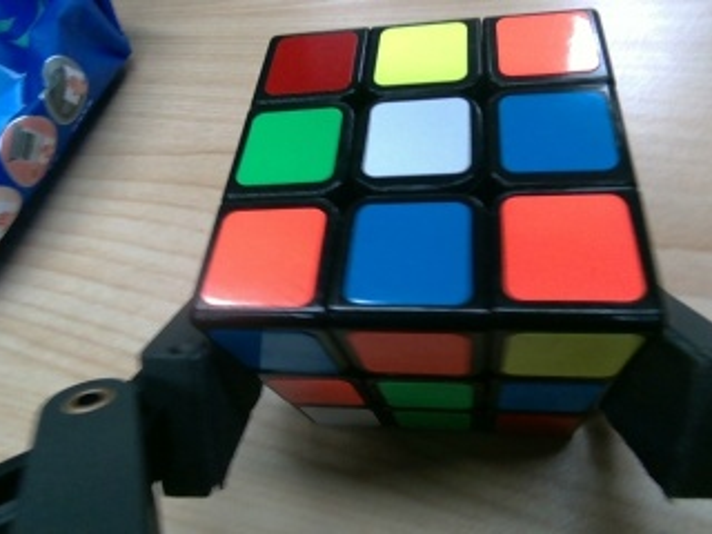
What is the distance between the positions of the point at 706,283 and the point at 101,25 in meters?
0.20

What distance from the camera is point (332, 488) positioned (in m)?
0.10

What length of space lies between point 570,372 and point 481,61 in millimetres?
44

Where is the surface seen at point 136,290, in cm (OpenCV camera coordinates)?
(-5.9, 0.6, 13.4)

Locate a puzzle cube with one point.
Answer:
[423,223]

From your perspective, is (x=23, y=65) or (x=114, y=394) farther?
(x=23, y=65)

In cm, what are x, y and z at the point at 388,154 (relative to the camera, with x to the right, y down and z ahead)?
(0.4, -1.4, 6.2)

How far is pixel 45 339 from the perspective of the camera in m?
0.13

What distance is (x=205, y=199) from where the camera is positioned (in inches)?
5.81

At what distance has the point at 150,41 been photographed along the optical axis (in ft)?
0.65

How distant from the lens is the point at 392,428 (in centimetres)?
10.1

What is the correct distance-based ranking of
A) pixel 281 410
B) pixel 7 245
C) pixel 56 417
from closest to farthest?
pixel 56 417 < pixel 281 410 < pixel 7 245

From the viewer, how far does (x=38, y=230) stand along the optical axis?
0.509 feet

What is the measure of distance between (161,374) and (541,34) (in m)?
0.07

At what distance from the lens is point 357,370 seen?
2.54 inches

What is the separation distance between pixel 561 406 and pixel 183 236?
112mm

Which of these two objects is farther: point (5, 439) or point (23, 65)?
point (23, 65)

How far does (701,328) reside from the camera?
6.3 centimetres
